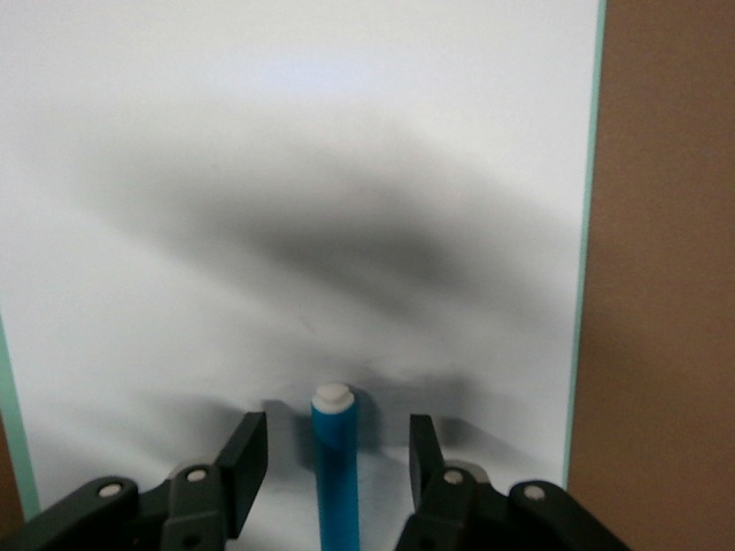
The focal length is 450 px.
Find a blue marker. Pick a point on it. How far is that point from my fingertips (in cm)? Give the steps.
Where the fingertips would meet: at (341, 439), depth ≈ 16.4 cm
Blue marker: at (335, 471), depth ≈ 16.0 cm
Ahead = object depth − fingertip depth = 16.0 − 16.4 = -0.4 cm
Right of the fingertips ≈ -0.2 cm
Down from the fingertips ≈ 1.0 cm
Total distance = √(ahead² + right² + down²) = √((-0.4)² + (-0.2)² + 1.0²) = 1.1 cm
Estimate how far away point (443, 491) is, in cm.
10.9
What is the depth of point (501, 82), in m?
0.14
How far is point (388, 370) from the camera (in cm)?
16.5
